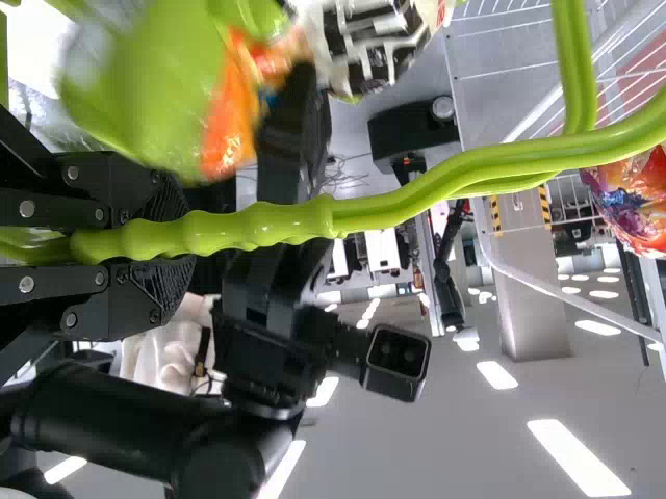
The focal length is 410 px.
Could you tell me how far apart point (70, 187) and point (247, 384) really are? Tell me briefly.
19.3 centimetres or so.
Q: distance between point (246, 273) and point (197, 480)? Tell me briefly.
Around 15.7 centimetres, point to point.
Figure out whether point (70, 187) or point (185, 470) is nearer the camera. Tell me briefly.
Point (70, 187), by the look of it.
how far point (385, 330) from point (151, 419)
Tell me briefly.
19.5 centimetres or so.
